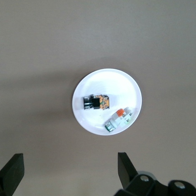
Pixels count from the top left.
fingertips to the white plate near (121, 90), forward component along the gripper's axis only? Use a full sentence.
The approach-axis offset between the TCP and the white plate near (121, 90) is 272 mm.
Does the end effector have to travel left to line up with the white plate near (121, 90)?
No
